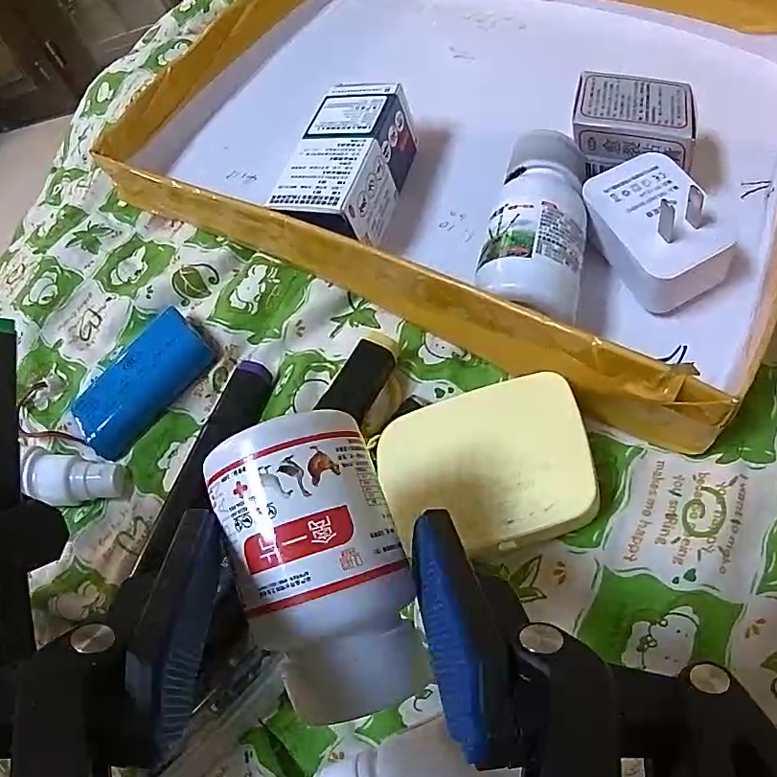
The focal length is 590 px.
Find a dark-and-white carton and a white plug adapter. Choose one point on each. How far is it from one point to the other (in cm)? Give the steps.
Dark-and-white carton: pixel (354, 159), depth ≈ 20.8 cm
White plug adapter: pixel (655, 231), depth ≈ 15.8 cm
Offset in the image plane ≈ 9.9 cm
Depth offset = 20.8 − 15.8 = 5.0 cm
Total distance = √(offset in the image plane² + depth offset²) = √(9.9² + 5.0²) = 11.1 cm
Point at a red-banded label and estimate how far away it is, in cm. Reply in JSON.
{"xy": [310, 547], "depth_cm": 10.3}
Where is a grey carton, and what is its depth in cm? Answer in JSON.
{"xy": [636, 111], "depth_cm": 17.1}
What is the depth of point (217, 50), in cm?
31.2
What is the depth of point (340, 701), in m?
0.100
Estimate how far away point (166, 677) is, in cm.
7.3
